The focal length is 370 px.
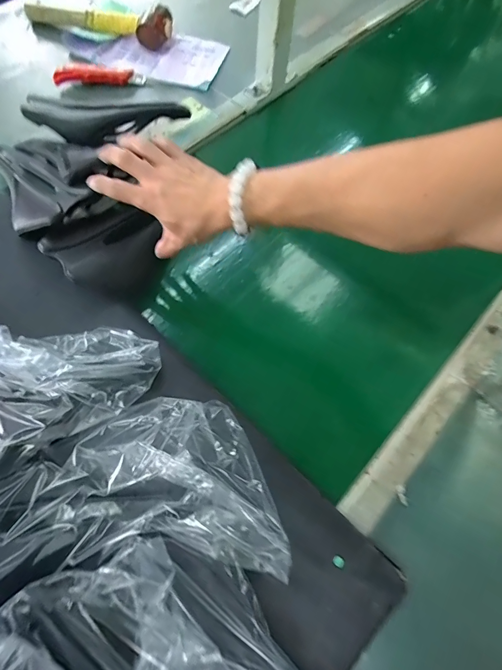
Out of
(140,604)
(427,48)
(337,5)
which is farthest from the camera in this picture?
(427,48)

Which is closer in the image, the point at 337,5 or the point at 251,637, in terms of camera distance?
the point at 251,637

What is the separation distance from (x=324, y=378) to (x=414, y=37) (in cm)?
110.1

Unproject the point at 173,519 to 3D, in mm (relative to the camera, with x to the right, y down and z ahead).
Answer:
(-69, 164, 330)

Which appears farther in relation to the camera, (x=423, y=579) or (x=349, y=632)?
(x=423, y=579)

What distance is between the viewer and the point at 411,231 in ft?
0.88

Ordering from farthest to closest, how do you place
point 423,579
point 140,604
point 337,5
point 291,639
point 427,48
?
point 427,48 → point 337,5 → point 423,579 → point 291,639 → point 140,604

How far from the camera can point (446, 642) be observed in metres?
0.36

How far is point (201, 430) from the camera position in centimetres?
39.0

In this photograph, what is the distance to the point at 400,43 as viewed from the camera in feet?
3.79

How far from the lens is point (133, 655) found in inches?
10.60

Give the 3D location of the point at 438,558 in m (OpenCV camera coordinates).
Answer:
(0.199, 0.237, 0.393)

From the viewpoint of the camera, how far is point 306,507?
0.38 m

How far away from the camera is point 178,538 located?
0.32m

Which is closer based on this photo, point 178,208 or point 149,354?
point 178,208

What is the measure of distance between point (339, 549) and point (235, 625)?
0.12 meters

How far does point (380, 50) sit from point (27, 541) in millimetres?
1541

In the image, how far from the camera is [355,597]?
0.35 meters

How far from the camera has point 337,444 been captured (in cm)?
82.2

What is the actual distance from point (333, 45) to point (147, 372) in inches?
29.48

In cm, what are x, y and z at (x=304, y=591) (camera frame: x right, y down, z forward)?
(5.0, 24.0, 34.7)

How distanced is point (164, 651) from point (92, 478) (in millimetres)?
146

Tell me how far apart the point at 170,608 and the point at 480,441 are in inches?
14.56
